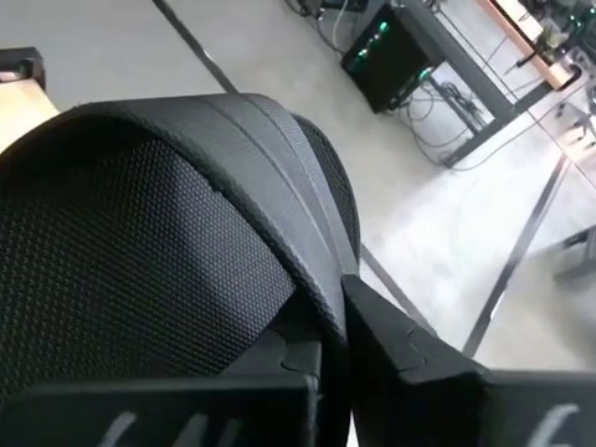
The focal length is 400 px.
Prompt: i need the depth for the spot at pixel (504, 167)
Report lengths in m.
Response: Maybe 3.43 meters.

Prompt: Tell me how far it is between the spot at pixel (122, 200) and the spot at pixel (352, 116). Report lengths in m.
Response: About 2.57 meters apart.

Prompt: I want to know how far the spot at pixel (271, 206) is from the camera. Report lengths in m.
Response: Depth: 0.08 meters.

